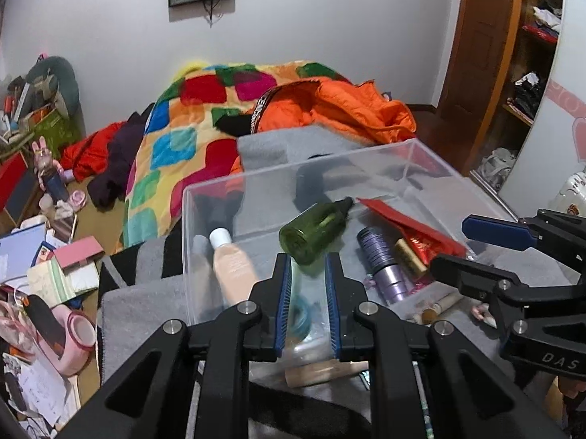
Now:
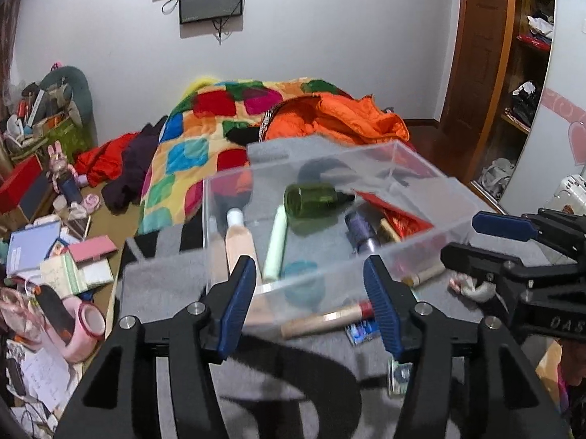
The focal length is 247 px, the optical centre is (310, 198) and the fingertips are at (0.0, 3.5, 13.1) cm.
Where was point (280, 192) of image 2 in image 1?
[277, 199]
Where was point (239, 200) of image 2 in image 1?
[229, 204]
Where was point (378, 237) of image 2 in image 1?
[398, 262]
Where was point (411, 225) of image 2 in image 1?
[435, 247]
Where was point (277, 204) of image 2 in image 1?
[273, 215]
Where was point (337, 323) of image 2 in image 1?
[350, 370]
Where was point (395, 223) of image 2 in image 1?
[415, 243]
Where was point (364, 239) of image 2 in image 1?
[383, 265]
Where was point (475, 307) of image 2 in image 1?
[497, 337]
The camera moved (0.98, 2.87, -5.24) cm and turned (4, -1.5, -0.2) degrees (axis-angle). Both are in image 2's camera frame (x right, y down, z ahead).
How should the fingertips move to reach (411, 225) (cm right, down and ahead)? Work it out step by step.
Same point in image 1: (435, 247)
Lens distortion: too large to triangulate
Depth ≈ 24.4 cm
Right of the camera ≈ 10.6 cm
Down from the camera ≈ 2.8 cm
Offset = (right, down, depth) - fingertips = (10.6, 2.8, 24.4) - (0.0, 3.5, 13.1) = (10.6, -0.7, 11.3) cm
Is that point where the fingertips would close? no
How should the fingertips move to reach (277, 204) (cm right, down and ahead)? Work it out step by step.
Same point in image 1: (273, 215)
Lens distortion: small
With the camera's turn undone = (273, 215) rotated by (-4, 1.5, 0.2) degrees = (279, 232)
Disparity in y = 232 - 204 = 28 px
Pixels from centre = 232 - 198 = 34 px
Depth = (focal length * move down - pixels from centre * move ahead) / disparity = (247 * 2.87 - 34 * (-5.24)) / 28 = (708.89 - (-178.16)) / 28 = 887.05 / 28 = 31.7 cm
Right of the camera ≈ -4.4 cm
Down from the camera ≈ 0.8 cm
Offset = (right, down, depth) - fingertips = (-4.4, 0.8, 31.7) - (0.0, 3.5, 13.1) = (-4.4, -2.7, 18.6) cm
Is that point where the fingertips would close? no
